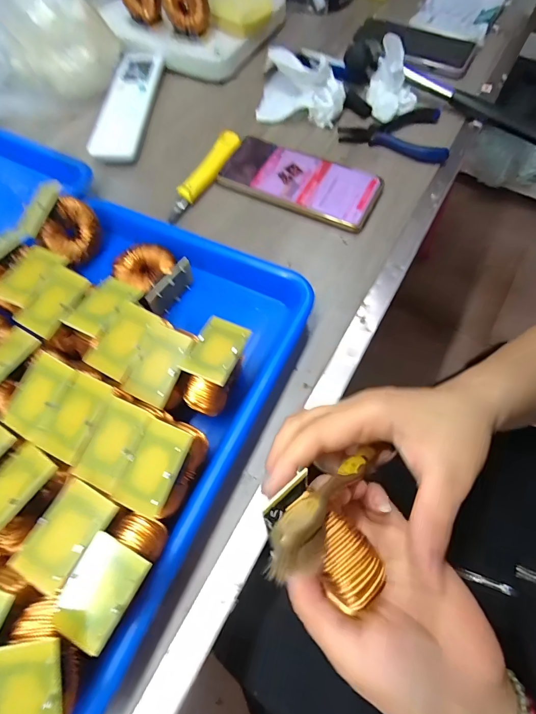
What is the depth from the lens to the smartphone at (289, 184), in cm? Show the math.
Edges: (229, 157), (373, 208)
True span parallel to the image plane ≈ 16.0 cm
Span in pixels = √((373 − 229)² + (208 − 157)²) = 153 px
Focal length ≈ 370 px
Depth = focal length × true span / span in pixels = 370 × 16.0 / 153 = 38.7 cm
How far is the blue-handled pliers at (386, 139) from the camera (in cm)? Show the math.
Edges: (338, 136), (449, 149)
True span parallel to the image plane ≈ 12.7 cm
Span in pixels = √((449 − 338)² + (149 − 136)²) = 112 px
Depth = focal length × true span / span in pixels = 370 × 12.7 / 112 = 42.0 cm
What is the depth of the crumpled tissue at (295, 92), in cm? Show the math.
Edges: (264, 84), (345, 100)
True span parallel to the image plane ≈ 9.7 cm
Span in pixels = √((345 − 264)² + (100 − 84)²) = 83 px
Depth = focal length × true span / span in pixels = 370 × 9.7 / 83 = 43.2 cm
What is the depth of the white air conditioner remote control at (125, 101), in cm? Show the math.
Edges: (144, 53), (108, 163)
True span parallel to the image plane ≈ 13.5 cm
Span in pixels = √((144 − 108)² + (163 − 53)²) = 116 px
Depth = focal length × true span / span in pixels = 370 × 13.5 / 116 = 43.1 cm
